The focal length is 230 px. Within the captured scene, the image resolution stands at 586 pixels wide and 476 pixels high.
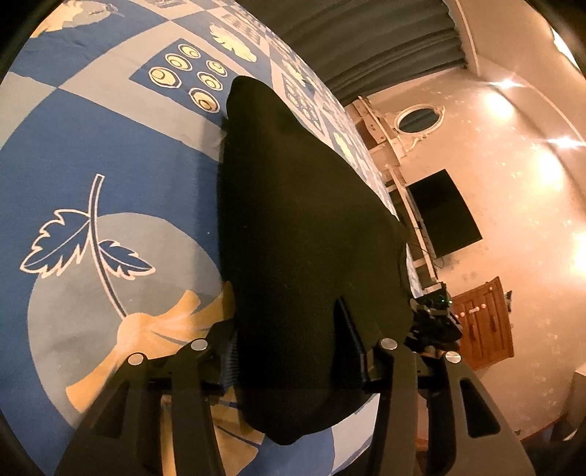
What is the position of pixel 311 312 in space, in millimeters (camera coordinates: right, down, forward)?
(8, 31, 97)

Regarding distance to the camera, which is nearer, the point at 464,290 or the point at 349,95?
the point at 464,290

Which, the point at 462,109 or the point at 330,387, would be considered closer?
the point at 330,387

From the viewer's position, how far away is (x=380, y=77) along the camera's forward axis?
2279mm

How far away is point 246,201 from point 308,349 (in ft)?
0.258

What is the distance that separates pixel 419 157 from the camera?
2.196m

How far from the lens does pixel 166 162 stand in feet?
0.345

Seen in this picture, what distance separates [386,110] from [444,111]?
88.6 cm

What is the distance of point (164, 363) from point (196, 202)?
0.084m

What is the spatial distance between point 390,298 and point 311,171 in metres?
0.132

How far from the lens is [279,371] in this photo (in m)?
0.084

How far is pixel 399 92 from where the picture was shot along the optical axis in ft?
8.271

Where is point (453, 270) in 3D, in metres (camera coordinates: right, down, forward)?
(1.508, 0.252, 1.696)

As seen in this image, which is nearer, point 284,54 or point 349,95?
point 284,54

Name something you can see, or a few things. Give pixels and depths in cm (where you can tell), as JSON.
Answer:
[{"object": "dark screen", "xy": [442, 216], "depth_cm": 169.2}, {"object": "grey curtain", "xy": [366, 36]}, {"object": "black pants", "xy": [300, 219], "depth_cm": 11.8}, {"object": "wooden cabinet", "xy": [483, 326]}, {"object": "blue patterned bedcover", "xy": [110, 164], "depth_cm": 7.6}]

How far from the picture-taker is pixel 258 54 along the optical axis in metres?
0.354

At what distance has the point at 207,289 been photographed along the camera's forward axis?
0.101 metres

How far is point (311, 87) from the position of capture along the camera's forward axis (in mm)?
672
